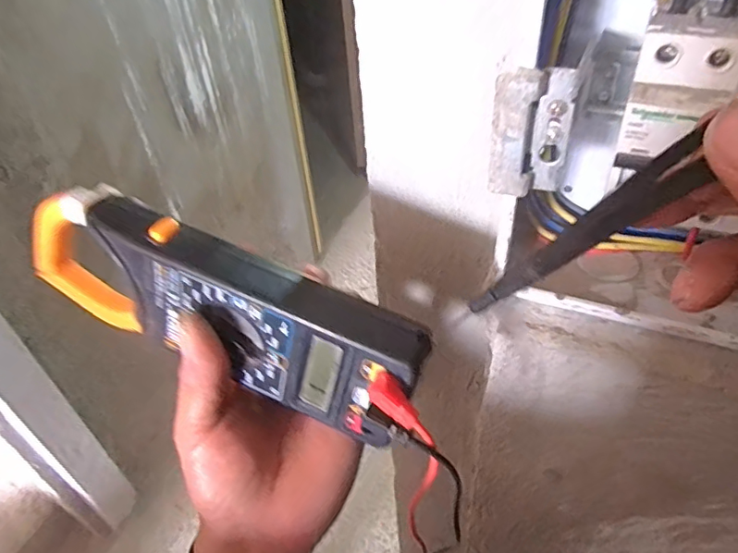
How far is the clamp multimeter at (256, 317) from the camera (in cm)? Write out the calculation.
Edges: (31, 224), (412, 392)
Real size ≈ 21.2 cm
Size in the image = sqrt((412 - 31)^2 + (392 - 224)^2) = 416 px
Focal length ≈ 520 px
Depth = focal length * real size / size in the image = 520 * 21.2 / 416 = 26.5 cm
